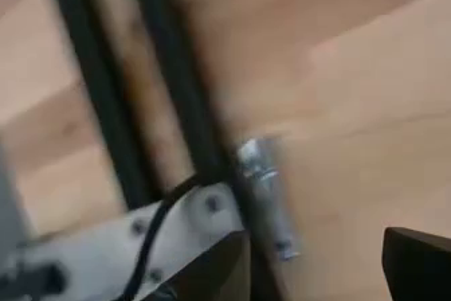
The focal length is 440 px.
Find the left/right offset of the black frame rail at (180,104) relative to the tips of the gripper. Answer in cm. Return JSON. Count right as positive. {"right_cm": -6.4}
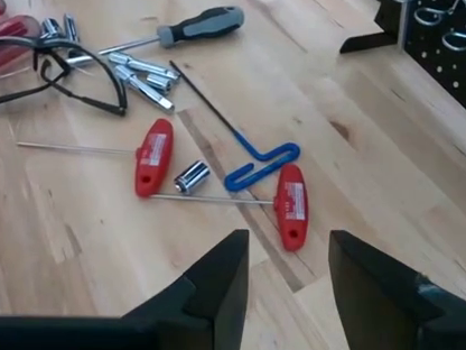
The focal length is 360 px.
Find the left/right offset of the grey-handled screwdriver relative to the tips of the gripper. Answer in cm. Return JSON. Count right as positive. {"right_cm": -7.3}
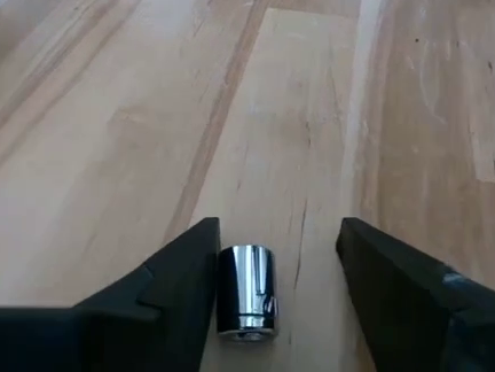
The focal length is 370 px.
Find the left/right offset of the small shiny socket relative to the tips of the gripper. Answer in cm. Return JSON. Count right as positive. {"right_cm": -1.1}
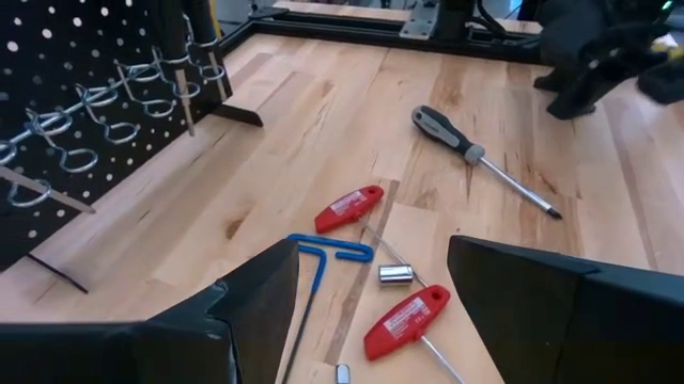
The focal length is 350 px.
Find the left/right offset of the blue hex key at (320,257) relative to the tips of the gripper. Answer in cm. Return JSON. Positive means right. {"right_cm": -3.2}
